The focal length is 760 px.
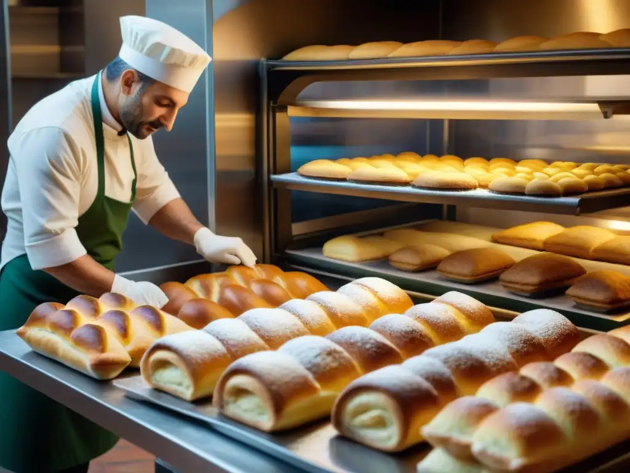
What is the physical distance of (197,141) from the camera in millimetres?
2932

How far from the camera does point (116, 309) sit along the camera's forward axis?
1.94 m

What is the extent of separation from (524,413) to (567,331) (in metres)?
0.56

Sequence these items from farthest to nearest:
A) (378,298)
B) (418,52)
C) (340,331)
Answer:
(418,52) → (378,298) → (340,331)

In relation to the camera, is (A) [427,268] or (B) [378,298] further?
(A) [427,268]

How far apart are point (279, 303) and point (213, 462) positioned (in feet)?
2.91

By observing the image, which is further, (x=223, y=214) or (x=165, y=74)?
(x=223, y=214)

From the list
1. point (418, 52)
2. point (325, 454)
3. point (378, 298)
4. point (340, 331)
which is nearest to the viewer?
point (325, 454)

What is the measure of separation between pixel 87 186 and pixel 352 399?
55.5 inches

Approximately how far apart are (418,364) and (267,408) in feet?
0.97

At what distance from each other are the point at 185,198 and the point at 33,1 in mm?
1637

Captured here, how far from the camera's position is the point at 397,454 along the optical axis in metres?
1.35

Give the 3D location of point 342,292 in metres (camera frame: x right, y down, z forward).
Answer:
(0.07, 0.15, 2.06)

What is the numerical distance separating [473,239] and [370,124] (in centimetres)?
79

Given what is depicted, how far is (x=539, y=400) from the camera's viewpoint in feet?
4.33

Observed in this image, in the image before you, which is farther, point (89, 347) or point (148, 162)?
point (148, 162)

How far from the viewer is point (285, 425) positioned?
1.44 m

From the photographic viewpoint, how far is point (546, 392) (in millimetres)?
1342

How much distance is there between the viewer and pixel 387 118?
3.43 meters

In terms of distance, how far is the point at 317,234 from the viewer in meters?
3.10

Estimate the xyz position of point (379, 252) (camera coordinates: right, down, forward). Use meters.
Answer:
(0.24, 0.06, 2.77)

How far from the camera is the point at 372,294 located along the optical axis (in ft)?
6.76

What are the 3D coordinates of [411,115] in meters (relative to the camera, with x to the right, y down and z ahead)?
(0.33, -0.41, 2.60)
